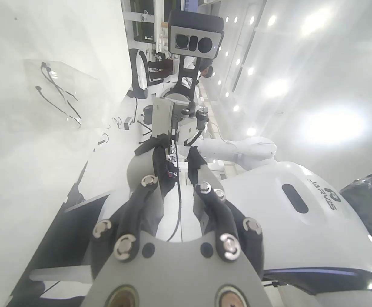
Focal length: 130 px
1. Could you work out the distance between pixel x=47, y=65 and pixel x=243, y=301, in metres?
0.33 metres.
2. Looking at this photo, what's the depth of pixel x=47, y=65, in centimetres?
19 centimetres.
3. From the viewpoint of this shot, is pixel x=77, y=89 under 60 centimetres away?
Yes.
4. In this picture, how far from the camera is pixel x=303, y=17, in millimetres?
3496 millimetres.
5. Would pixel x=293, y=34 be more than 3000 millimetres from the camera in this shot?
Yes.
